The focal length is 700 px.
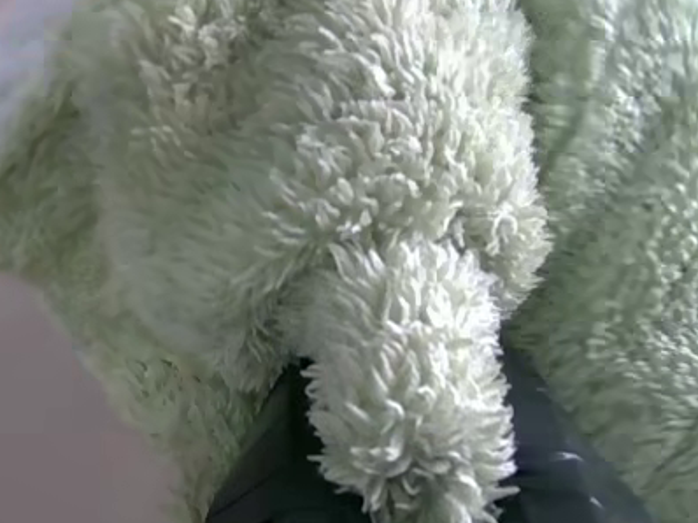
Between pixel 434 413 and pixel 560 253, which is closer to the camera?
pixel 434 413

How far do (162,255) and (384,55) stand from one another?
0.031 meters

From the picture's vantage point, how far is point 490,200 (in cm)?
6.9

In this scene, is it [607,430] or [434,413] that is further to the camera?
[607,430]

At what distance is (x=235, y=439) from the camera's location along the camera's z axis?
0.084 m

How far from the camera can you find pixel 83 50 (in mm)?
70

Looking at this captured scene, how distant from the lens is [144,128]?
2.79 inches

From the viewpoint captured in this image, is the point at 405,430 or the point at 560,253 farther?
the point at 560,253

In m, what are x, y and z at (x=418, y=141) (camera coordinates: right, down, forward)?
(0.006, -0.011, 0.066)

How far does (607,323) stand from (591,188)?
1.6 cm

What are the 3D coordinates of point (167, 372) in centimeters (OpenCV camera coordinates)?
(-2.3, 1.4, 8.7)

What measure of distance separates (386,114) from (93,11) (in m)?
0.032

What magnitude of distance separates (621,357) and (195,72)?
57 mm

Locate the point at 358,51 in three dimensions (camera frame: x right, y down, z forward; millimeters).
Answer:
(1, -20, 67)

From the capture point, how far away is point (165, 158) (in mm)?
71

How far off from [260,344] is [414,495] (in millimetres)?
24

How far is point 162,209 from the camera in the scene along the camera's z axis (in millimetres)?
72

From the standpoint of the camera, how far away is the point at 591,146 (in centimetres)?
8.2

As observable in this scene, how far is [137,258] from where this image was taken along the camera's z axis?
0.249 ft

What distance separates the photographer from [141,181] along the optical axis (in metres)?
0.073

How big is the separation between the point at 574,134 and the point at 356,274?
0.035 meters
